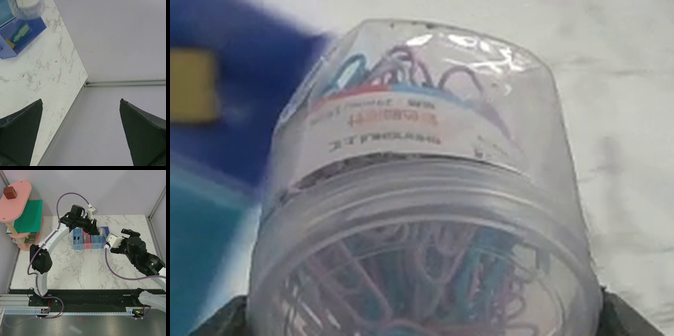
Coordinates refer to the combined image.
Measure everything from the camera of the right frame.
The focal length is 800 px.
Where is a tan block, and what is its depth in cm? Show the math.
Location: (187, 84)
Endpoints: (188, 47), (188, 122)
Apparent size = 122 − 47 = 75 px
True size ≈ 3.3 cm
Distance from the camera = focal length × true size ÷ apparent size = 800 × 3.3 ÷ 75 = 35.2 cm
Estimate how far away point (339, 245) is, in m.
0.121
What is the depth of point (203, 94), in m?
0.350
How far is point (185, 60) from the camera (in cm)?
34.8
